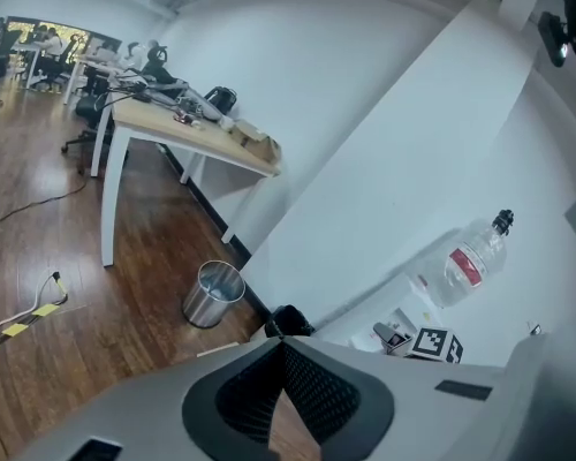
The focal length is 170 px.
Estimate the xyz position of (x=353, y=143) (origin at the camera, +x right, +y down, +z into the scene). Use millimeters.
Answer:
(314, -425, 782)

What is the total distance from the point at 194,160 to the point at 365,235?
5.697 ft

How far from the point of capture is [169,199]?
1.372m

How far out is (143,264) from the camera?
80.4 cm

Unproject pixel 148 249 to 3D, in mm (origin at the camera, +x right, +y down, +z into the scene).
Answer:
(-867, 103, 894)

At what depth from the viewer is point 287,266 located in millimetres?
972

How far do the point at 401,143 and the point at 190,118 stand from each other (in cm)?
96.0

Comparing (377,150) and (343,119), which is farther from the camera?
(343,119)

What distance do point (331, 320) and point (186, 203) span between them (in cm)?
155.4

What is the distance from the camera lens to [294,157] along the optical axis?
1.183m

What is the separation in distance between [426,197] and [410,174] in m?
0.123

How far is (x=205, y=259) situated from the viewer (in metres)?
1.151

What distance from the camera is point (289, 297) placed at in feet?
3.204

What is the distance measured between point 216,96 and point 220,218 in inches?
43.03

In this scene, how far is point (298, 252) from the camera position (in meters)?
0.938

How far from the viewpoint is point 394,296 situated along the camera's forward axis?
720 mm

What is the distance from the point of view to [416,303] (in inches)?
24.96

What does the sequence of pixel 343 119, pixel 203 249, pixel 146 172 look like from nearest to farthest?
pixel 343 119
pixel 203 249
pixel 146 172

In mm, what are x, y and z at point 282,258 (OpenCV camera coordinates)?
(-30, 162, 985)

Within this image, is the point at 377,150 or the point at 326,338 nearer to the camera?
the point at 377,150

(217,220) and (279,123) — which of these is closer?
(279,123)

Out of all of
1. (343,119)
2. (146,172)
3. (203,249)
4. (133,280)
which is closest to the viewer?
(133,280)

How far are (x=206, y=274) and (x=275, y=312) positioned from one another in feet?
1.325
